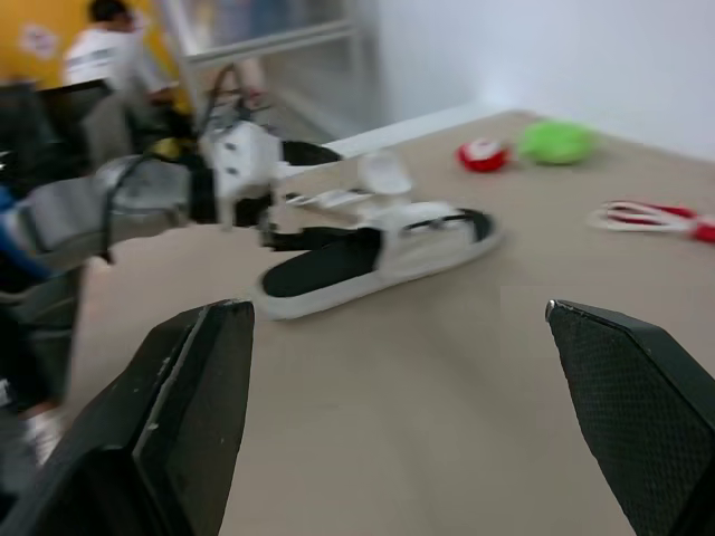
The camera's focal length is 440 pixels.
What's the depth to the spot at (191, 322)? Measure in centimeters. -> About 7.5 centimeters.
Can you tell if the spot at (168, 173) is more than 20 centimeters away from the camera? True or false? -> true
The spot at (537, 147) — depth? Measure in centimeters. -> Estimated at 59.8 centimeters.
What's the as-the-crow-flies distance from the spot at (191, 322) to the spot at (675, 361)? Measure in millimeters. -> Just about 80 millimeters.
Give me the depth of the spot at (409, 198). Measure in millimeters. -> Looks like 597 millimeters.
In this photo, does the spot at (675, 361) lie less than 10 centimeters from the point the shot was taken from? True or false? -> true
